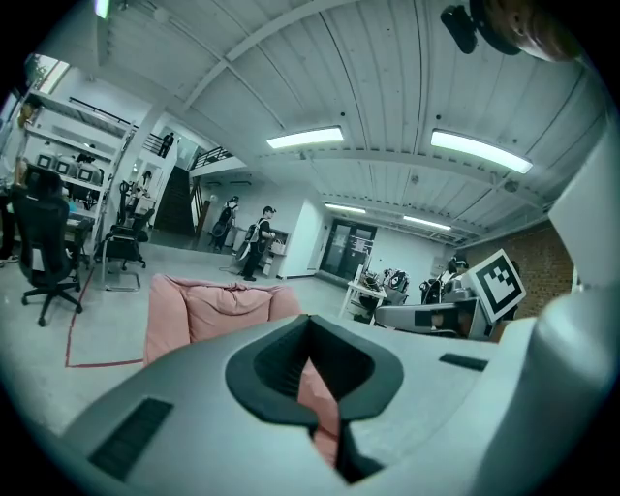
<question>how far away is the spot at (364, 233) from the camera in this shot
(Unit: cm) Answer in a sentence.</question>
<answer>In camera coordinates, the spot at (364, 233) has a depth of 482.0 centimeters.</answer>
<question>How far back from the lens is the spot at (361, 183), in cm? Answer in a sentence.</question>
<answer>The z-distance from the camera to the spot at (361, 183) is 319.0 centimeters.</answer>
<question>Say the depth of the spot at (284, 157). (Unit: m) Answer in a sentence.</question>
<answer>Along the camera's viewing axis, the spot at (284, 157) is 2.856 meters out.</answer>
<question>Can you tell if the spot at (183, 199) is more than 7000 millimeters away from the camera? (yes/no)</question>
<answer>no</answer>
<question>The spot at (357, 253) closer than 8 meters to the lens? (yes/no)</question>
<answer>yes</answer>
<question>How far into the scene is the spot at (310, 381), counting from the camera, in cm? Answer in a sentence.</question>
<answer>The range from the camera to the spot at (310, 381) is 45.6 centimeters.</answer>
